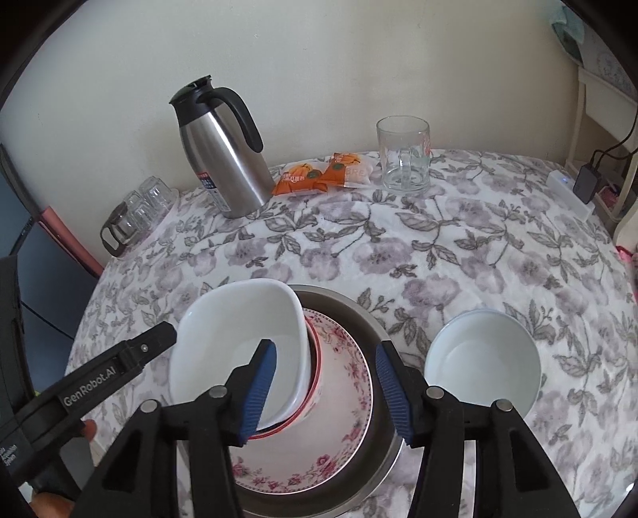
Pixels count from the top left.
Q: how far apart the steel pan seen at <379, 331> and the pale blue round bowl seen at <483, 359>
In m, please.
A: Around 0.116 m, point to point.
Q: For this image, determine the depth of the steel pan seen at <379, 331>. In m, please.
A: 0.199 m, roughly.
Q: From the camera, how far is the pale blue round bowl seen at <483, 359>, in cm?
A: I'd say 19.5 cm.
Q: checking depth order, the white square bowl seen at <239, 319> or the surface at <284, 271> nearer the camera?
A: Closer: the white square bowl seen at <239, 319>
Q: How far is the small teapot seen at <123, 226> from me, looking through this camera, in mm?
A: That's 506 mm.
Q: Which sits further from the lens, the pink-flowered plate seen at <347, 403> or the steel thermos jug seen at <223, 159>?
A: I think the steel thermos jug.
